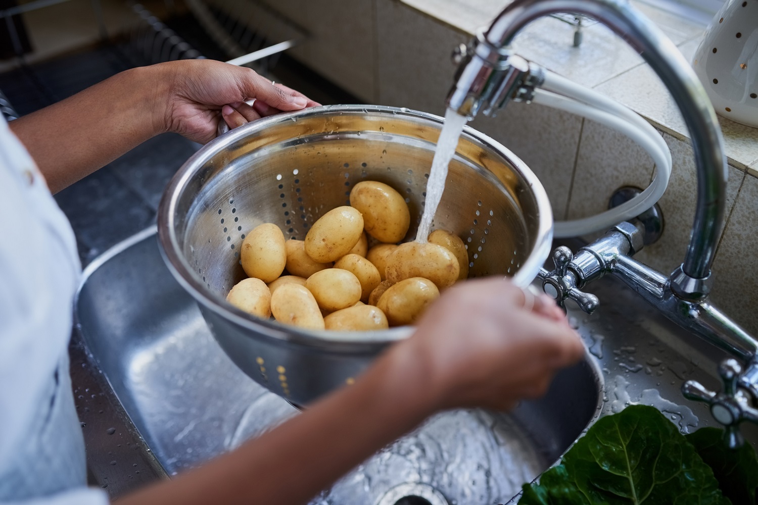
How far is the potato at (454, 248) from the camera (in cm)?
71.1
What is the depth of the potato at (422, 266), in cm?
65.4
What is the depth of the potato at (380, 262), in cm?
76.1
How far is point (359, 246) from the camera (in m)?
0.78
